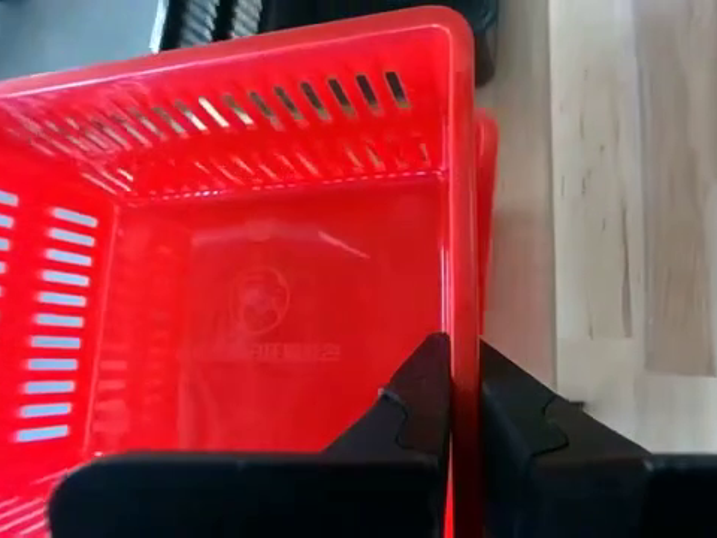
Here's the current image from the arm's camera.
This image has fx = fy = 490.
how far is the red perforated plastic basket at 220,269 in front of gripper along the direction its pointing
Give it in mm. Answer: ~100 millimetres
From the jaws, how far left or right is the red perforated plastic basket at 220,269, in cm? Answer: 9.6 centimetres left
